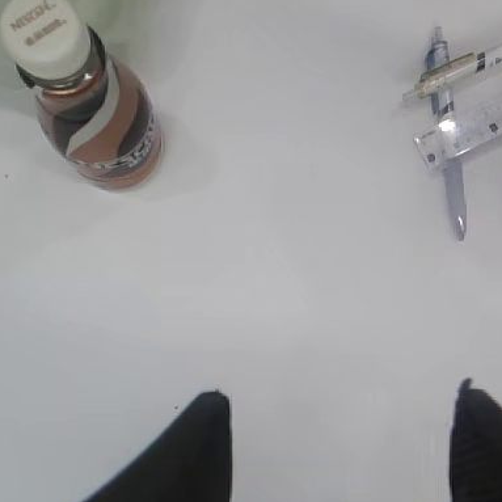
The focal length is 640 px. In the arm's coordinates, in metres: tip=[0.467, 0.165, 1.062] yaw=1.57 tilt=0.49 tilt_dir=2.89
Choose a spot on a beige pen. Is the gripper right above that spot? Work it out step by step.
Beige pen: at (469, 64)
Going straight down, the gripper lands at: (274, 364)
Offset right in the image ≈ 0.125 m
Offset up in the image ≈ 0.201 m
Image right, in the arm's axes = (cos(yaw), sin(yaw)) = (cos(1.57), sin(1.57)) = (0.001, 1.000)
Image up, in the arm's axes = (-sin(yaw), cos(yaw)) = (-1.000, 0.001)
Move = offset right * image right + offset up * image up = 0.125 * (0.001, 1.000) + 0.201 * (-1.000, 0.001) = (-0.201, 0.125) m
Target = tip + move = (0.467, 0.165) + (-0.201, 0.125) = (0.266, 0.290) m
Distance to move = sqrt((-0.201)^2 + 0.125^2) = 0.237 m
Lined up (within 0.02 m)? 0.237 >= 0.02, so no
